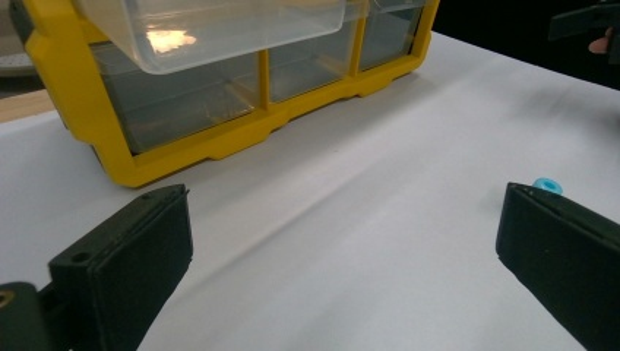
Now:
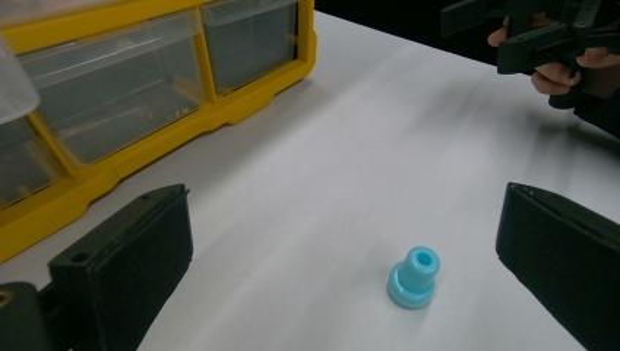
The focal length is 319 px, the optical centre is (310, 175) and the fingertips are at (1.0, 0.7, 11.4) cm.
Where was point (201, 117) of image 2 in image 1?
[344, 85]
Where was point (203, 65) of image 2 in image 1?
[356, 44]
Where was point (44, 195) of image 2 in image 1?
[247, 118]
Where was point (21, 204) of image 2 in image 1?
[233, 121]
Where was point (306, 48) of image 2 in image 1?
[420, 46]
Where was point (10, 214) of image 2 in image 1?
[227, 126]
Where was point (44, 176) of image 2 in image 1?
[244, 106]
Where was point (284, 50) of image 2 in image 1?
[400, 47]
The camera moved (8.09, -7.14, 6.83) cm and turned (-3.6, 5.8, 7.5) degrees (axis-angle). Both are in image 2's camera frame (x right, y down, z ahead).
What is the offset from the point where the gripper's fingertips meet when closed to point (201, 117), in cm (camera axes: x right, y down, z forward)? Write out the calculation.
In image 1: (344, 85)
Lens distortion: small
Without the rotation = (344, 85) rotated by (3.6, -5.8, -7.5) degrees = (298, 62)
Disparity in x = 298 - 201 = 97 px
Pixels from centre = 298 - 310 = -12 px
Depth = (focal length * move right - pixels from centre * move ahead) / disparity = (319 * 8.09 - (-12) * 6.83) / 97 = (2580.71 - (-81.96)) / 97 = 2662.67 / 97 = 27.5 cm
Right of the camera = (x - centre x) * depth / focal length = (201 - 310) * 27.5 / 319 = -9.4 cm
Down from the camera = (y - centre y) * depth / focal length = (117 - 175) * 27.5 / 319 = -5.0 cm
Offset = (right, down, depth) - fingertips = (-9.4, -5.0, 27.5) - (1.0, 0.7, 11.4) = (-10.4, -5.7, 16.1) cm
Would closing now pinch that exact spot? no
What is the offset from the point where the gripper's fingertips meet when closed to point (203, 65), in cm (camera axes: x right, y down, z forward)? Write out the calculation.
In image 1: (356, 44)
Lens distortion: small
Without the rotation = (356, 44) rotated by (3.6, -5.8, -7.5) degrees = (305, 18)
Disparity in x = 305 - 203 = 102 px
Pixels from centre = 305 - 310 = -5 px
Depth = (focal length * move right - pixels from centre * move ahead) / disparity = (319 * 8.09 - (-5) * 6.83) / 102 = (2580.71 - (-34.15)) / 102 = 2614.86 / 102 = 25.6 cm
Right of the camera ~ -8.6 cm
Down from the camera ~ -9.0 cm
Offset = (right, down, depth) - fingertips = (-8.6, -9.0, 25.6) - (1.0, 0.7, 11.4) = (-9.6, -9.7, 14.2) cm
Would closing now pinch that exact spot? no
